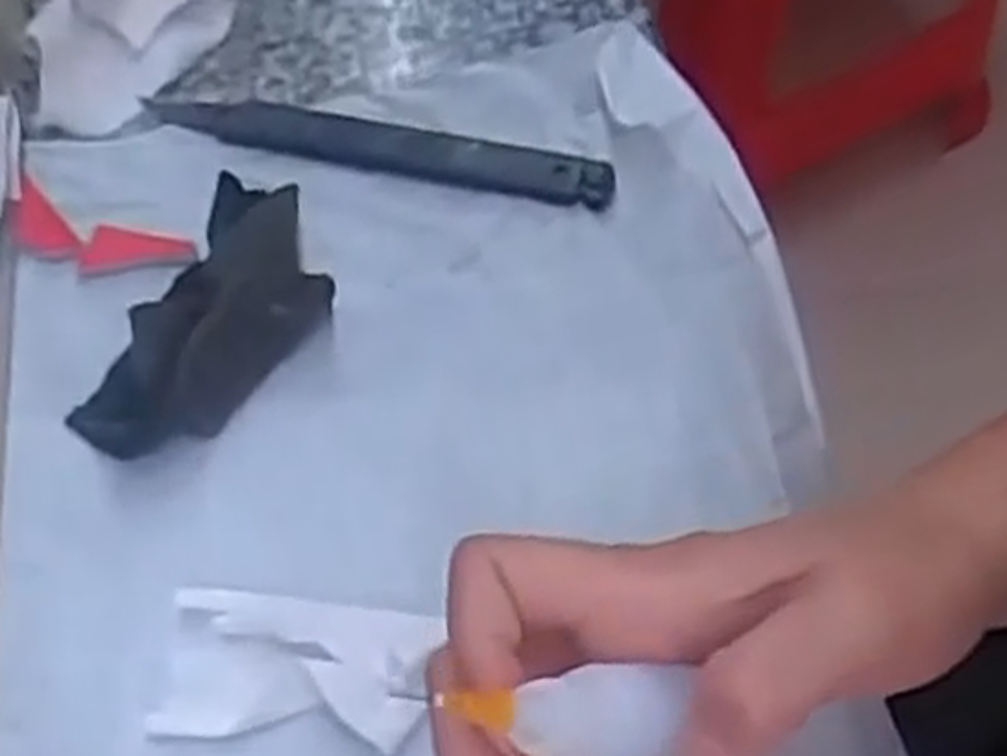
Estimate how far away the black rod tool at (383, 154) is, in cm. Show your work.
Opposite edges: (152, 104), (613, 190)
Actual size across the line of sight ≈ 14.1 cm
Size in pixels = sqrt((613 - 152)^2 + (190 - 104)^2) = 469 px
Focal length ≈ 1360 px
Depth = focal length * actual size / size in pixels = 1360 * 14.1 / 469 = 40.9 cm
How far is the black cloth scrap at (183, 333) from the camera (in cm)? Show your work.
Opposite edges: (294, 185), (116, 459)
Actual size across the line of sight ≈ 9.3 cm
Size in pixels = sqrt((294 - 116)^2 + (459 - 185)^2) = 327 px
Depth = focal length * actual size / size in pixels = 1360 * 9.3 / 327 = 38.7 cm
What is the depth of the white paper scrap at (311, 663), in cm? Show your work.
Opposite edges: (166, 661), (425, 687)
Actual size across the line of sight ≈ 6.5 cm
Size in pixels = sqrt((425 - 166)^2 + (687 - 661)^2) = 260 px
Depth = focal length * actual size / size in pixels = 1360 * 6.5 / 260 = 34.0 cm
